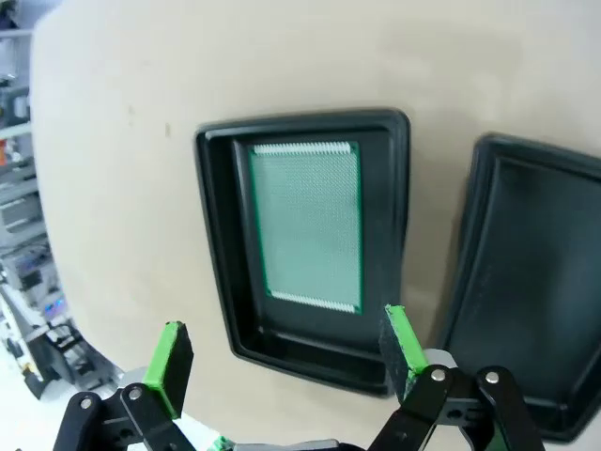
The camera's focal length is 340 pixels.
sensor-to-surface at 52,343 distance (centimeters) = 200
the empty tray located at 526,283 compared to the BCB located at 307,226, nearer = empty tray
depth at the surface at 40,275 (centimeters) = 163
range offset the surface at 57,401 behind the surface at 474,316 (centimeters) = 227
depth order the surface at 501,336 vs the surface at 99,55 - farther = surface at 99,55
